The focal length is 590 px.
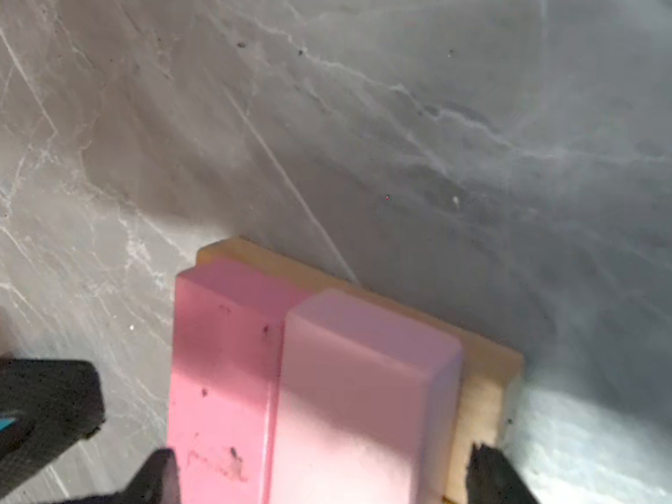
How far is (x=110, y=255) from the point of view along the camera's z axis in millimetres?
186

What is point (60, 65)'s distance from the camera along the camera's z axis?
18.1 centimetres

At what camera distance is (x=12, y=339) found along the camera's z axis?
0.231 m

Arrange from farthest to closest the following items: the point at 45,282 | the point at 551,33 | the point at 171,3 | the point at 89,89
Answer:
the point at 45,282, the point at 89,89, the point at 171,3, the point at 551,33

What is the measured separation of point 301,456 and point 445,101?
0.068 meters

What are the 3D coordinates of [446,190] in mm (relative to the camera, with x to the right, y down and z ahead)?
(22, -12, 118)

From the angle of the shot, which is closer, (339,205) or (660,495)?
(660,495)

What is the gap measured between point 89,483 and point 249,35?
162mm

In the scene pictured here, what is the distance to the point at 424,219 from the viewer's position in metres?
0.123

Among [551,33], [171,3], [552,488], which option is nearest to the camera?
[551,33]

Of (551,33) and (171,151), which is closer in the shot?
(551,33)

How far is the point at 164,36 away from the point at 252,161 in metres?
0.043

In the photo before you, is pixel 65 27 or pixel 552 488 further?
pixel 65 27

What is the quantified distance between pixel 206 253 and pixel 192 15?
5.8 cm

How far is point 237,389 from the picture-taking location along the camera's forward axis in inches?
4.79

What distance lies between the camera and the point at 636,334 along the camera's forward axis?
0.347 ft

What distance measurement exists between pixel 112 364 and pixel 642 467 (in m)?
0.152

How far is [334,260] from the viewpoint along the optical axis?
138 millimetres

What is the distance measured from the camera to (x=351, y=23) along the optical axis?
0.397 ft

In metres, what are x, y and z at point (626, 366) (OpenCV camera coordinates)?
(0.050, 0.018, 0.108)

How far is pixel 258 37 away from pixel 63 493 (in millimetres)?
180

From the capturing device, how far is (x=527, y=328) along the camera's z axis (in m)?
0.116

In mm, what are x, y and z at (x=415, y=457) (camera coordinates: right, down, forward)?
(13, 30, 101)
